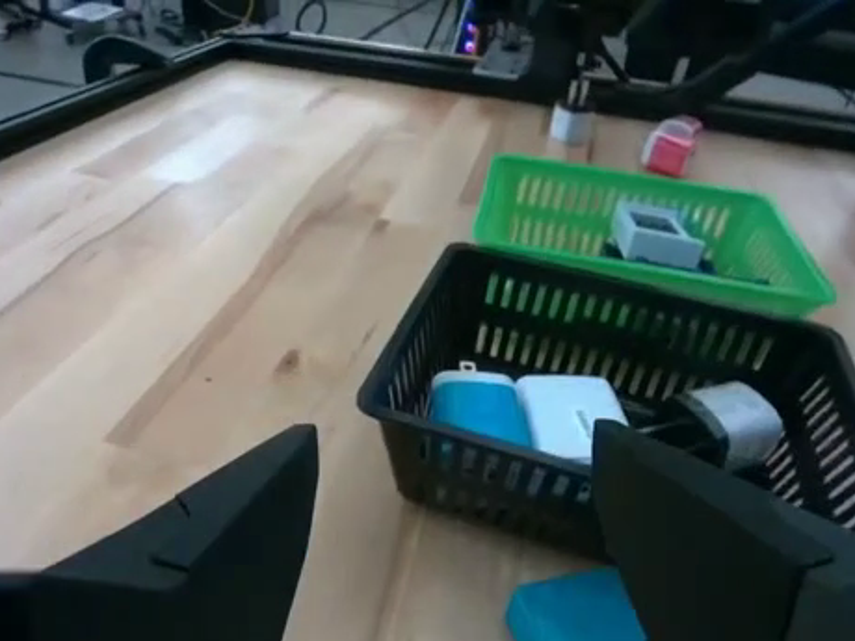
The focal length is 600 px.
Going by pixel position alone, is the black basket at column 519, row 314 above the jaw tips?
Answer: Yes.
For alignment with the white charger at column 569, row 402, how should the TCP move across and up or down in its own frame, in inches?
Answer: It's 2.0 inches right and 1.6 inches down.
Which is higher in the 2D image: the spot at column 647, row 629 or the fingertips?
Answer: In the 2D image, the fingertips appear higher than the spot at column 647, row 629.
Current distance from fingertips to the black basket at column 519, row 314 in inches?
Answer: 6.3 inches from the fingertips.
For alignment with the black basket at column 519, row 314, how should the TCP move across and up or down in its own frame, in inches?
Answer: The gripper should go 1.6 inches right and 0.9 inches down.
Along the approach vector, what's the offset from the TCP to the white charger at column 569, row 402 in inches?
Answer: About 4.0 inches along the axis.
